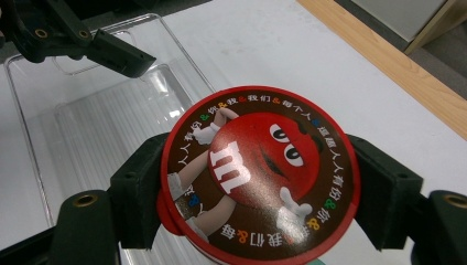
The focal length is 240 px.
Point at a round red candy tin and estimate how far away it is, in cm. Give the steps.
Position in the image: (260, 177)
Endpoints: (161, 175), (358, 175)
Size in pixels = 358 − 161 = 197 px
Physical size ≈ 5.5 cm
Distance from the camera = focal length × physical size ÷ size in pixels = 240 × 5.5 ÷ 197 = 6.7 cm
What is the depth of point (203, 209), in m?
0.06
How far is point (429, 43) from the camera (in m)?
1.33
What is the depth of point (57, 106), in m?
0.29
